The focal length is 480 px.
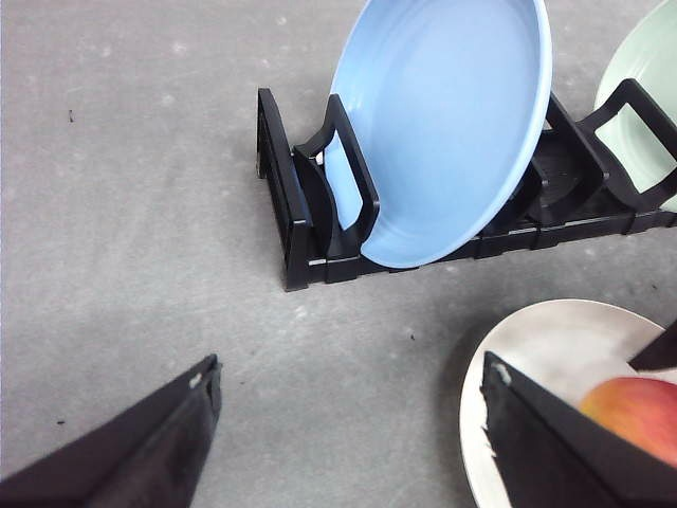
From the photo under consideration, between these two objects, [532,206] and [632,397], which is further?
[532,206]

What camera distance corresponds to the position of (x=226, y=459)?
27.7 centimetres

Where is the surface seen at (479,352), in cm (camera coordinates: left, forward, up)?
(-8.4, 31.8, -6.6)

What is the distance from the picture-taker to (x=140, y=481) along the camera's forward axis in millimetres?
83

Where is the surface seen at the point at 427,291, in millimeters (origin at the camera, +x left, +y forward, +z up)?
(-57, 364, -29)

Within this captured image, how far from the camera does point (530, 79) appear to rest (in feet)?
0.84

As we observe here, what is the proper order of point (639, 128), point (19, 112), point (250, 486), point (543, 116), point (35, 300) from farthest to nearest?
point (639, 128) → point (19, 112) → point (35, 300) → point (250, 486) → point (543, 116)

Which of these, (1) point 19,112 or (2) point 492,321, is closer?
(2) point 492,321

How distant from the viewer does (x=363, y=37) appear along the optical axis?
0.36 m

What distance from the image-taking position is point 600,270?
40.1cm

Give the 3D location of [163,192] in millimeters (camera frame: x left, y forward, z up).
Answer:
(147, 375, 48)

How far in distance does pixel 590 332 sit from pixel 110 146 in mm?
397

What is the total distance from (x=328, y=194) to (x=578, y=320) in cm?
20.4

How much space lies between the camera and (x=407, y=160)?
0.35 meters

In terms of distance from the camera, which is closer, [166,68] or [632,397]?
[632,397]

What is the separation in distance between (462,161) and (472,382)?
0.464 feet

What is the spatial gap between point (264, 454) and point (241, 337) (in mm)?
76

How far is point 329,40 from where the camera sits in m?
0.52

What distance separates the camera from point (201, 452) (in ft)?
0.36

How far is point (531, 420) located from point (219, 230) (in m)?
0.31

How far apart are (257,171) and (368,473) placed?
9.66 inches

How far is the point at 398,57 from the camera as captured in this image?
0.36 meters

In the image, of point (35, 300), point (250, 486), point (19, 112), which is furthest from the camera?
point (19, 112)
